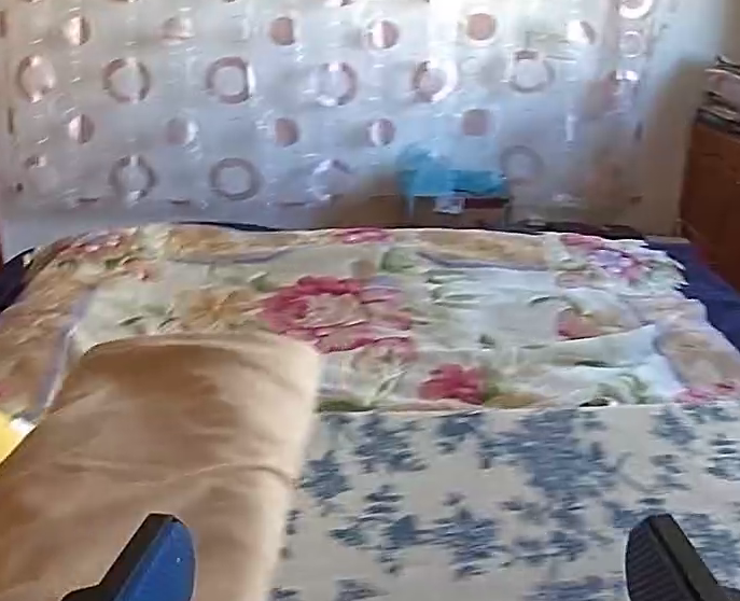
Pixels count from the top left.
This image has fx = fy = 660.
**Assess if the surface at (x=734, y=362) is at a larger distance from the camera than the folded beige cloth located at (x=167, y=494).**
yes

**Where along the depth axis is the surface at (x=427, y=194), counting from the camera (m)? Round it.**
1.96 metres

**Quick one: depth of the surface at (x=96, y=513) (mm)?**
262 millimetres

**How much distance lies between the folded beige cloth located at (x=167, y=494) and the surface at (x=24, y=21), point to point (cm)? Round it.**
200 centimetres

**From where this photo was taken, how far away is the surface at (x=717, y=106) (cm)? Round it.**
200 centimetres

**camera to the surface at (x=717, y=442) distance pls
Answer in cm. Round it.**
37 centimetres

